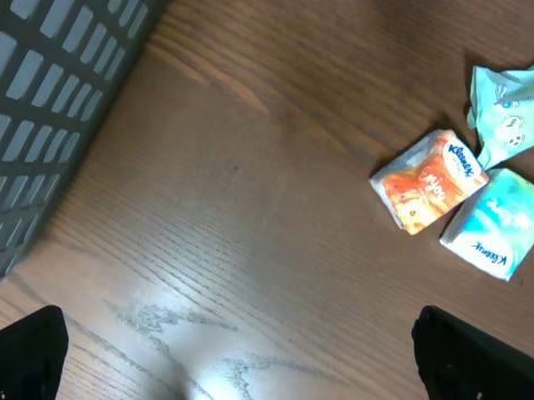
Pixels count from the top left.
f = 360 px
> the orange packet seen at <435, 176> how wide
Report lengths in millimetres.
74
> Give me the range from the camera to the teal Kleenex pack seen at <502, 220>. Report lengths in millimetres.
272
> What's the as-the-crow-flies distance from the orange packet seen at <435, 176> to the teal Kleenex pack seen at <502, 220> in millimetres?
62
